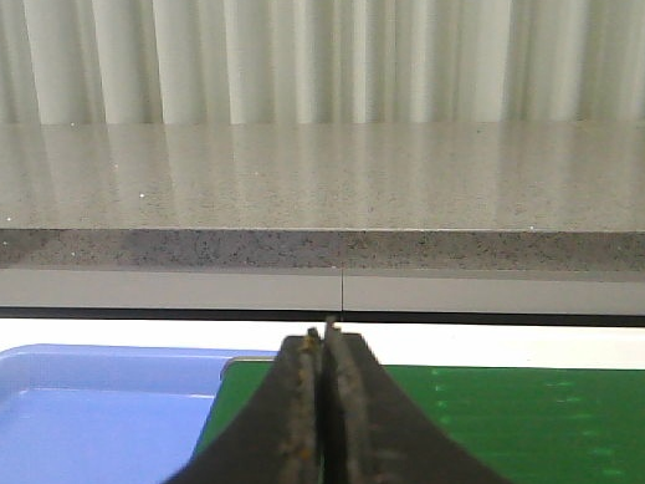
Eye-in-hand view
[request] Q: distance between the blue tray at pixel x=34, y=424 and the surface at x=388, y=40 (metres)? Tell me briefly.
[reply] Around 0.804 meters, point to point.
[request] Please tell me the depth of the surface at x=643, y=353 as seen from the camera. (in metres) Tell me briefly.
[reply] I'd say 0.502 meters.
[request] Is the blue tray at pixel x=34, y=424 nearer than 0.2 meters to the camera or not? (Y/N)
[reply] N
[request] whats closer to the camera the surface at x=388, y=40 or the surface at x=36, y=224
Tell me briefly.
[reply] The surface at x=36, y=224 is closer.
[request] Kindly provide the distance between the surface at x=554, y=200 and the surface at x=36, y=224. (in metres) Tell me briefly.
[reply] I'd say 0.504 meters.
[request] For this image, is the camera closer to the surface at x=430, y=297 or not, when compared with the surface at x=251, y=117? (Y/N)
[reply] Y
[request] The surface at x=251, y=117 from the surface at x=150, y=232, distance (metres)? Tell me briefly.
[reply] About 0.550 meters apart.
